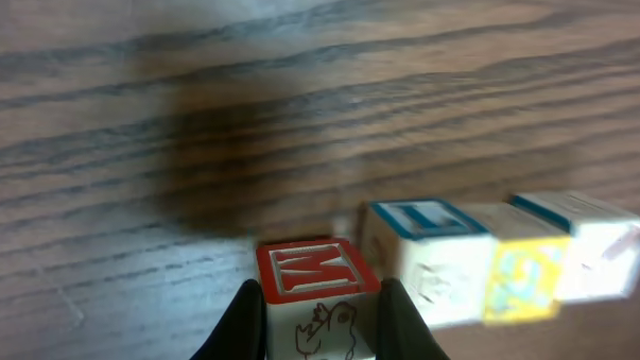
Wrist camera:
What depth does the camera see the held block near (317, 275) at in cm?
The camera is 9.1 centimetres from the held block near (317, 275).

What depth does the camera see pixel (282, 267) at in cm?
The camera is 9.6 centimetres from pixel (282, 267).

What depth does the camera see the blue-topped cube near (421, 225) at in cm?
The camera is 10.3 centimetres from the blue-topped cube near (421, 225).

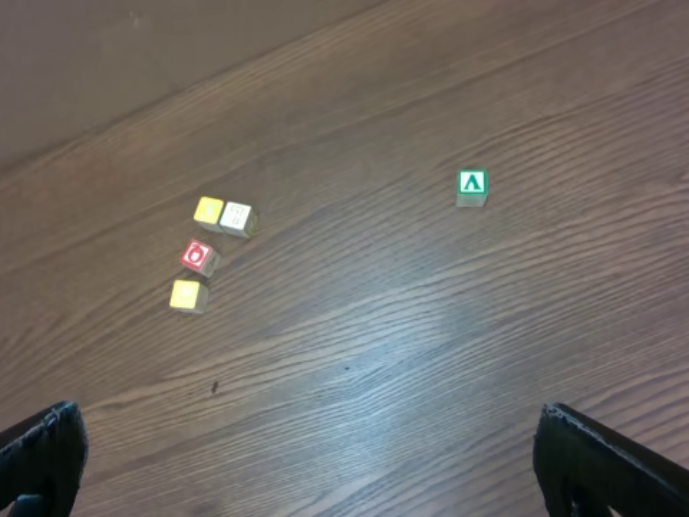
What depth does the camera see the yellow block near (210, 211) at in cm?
The camera is 52.9 centimetres from the yellow block near (210, 211).

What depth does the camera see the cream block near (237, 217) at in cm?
The camera is 52.3 centimetres from the cream block near (237, 217).

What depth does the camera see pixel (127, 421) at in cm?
The camera is 49.4 centimetres from pixel (127, 421).

